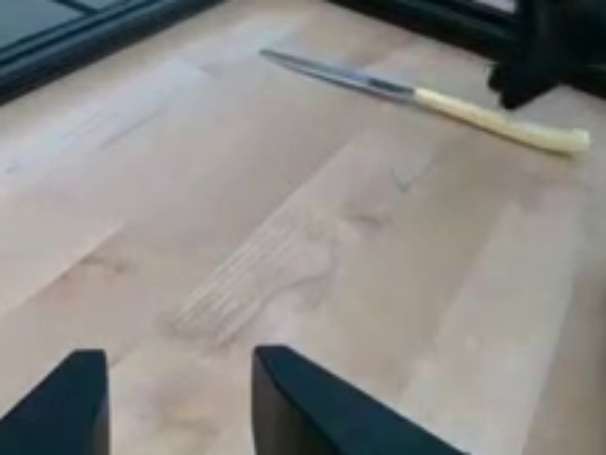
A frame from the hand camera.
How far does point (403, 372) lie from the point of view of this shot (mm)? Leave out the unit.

394

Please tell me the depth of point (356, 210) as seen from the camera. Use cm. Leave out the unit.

49.7

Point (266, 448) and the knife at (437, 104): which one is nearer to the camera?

point (266, 448)

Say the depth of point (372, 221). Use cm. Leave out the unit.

49.0

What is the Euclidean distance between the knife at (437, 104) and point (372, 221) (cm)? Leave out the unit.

18.0

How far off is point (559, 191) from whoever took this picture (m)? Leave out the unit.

0.582

